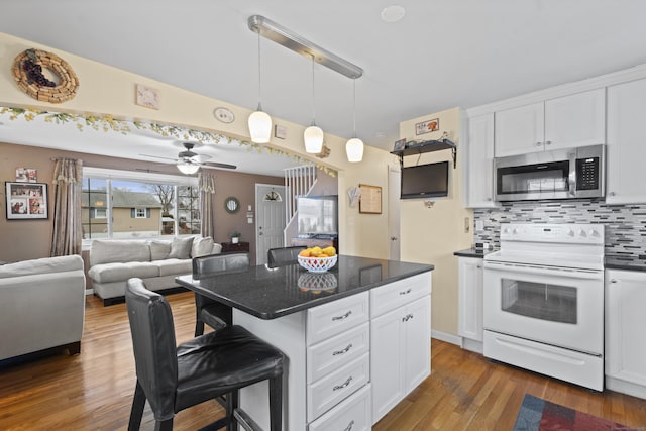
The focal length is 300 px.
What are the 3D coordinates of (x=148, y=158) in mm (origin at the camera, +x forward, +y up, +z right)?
(5668, 1076, -3315)

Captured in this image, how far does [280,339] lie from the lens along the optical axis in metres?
1.41

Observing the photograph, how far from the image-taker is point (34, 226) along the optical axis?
4.68 meters

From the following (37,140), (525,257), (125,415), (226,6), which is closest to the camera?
(226,6)

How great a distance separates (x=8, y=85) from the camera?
179 cm

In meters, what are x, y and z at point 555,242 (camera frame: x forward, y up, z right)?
(2.59, -0.24, 2.03)

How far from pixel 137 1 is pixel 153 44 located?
40cm

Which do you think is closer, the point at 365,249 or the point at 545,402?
the point at 545,402

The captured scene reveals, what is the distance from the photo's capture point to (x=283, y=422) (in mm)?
1370

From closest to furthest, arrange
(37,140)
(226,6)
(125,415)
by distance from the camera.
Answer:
(226,6) → (125,415) → (37,140)

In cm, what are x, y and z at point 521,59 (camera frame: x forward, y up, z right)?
(213, 112, 142)

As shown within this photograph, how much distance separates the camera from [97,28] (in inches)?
69.2

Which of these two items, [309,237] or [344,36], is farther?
[309,237]

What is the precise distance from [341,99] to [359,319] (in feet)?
6.82

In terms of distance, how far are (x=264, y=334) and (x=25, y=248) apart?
17.3 feet

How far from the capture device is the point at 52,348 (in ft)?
8.88

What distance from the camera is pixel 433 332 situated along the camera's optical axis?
3.15 meters

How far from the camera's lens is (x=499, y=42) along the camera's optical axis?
1934 mm

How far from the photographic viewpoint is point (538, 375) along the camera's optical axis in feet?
7.75

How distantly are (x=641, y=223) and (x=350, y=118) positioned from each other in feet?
8.83

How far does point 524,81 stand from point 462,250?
1590 millimetres

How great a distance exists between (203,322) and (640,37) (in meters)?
3.45
